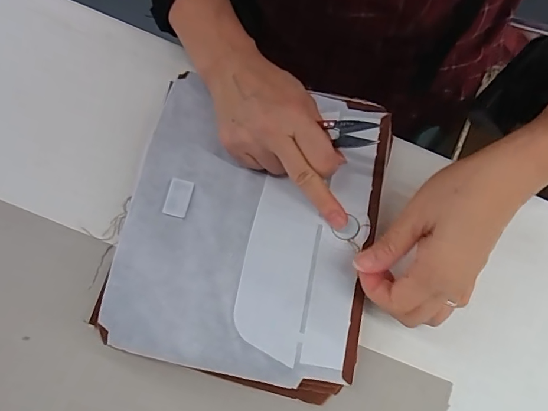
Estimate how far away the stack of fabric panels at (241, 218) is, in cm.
33.8
